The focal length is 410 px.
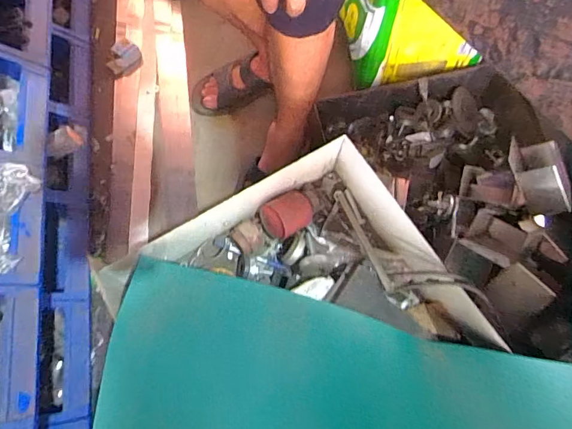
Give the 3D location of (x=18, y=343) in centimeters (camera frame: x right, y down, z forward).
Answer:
(-39.2, 18.9, 60.4)

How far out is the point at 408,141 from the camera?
89.2 centimetres

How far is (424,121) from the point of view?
878 mm

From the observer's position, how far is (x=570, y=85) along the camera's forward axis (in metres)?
0.502

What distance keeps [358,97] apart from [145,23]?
22.73 inches

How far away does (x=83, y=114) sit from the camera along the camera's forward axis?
911 mm

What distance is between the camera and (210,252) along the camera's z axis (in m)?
0.683

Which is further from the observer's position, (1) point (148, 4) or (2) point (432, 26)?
(1) point (148, 4)

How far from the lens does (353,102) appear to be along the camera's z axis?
0.914m

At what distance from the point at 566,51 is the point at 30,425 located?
85.7 centimetres

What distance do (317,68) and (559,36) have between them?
31.0 cm

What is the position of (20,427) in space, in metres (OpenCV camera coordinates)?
(-0.371, 0.298, 0.575)

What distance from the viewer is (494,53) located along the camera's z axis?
1.818ft

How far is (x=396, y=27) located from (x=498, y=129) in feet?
1.170

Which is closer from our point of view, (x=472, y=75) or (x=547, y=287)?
(x=547, y=287)

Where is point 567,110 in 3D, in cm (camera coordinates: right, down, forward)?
(36.2, -13.3, 52.8)

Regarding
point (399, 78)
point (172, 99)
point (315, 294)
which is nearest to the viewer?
point (315, 294)

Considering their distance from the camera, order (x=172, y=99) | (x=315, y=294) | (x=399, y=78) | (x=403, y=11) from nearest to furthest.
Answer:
(x=315, y=294)
(x=403, y=11)
(x=399, y=78)
(x=172, y=99)

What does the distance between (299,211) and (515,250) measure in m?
0.399

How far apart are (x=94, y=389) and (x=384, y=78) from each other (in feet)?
2.738

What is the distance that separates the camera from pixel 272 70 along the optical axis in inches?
26.61

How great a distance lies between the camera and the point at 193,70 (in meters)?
0.995

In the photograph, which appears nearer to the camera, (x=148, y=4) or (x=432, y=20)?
(x=432, y=20)
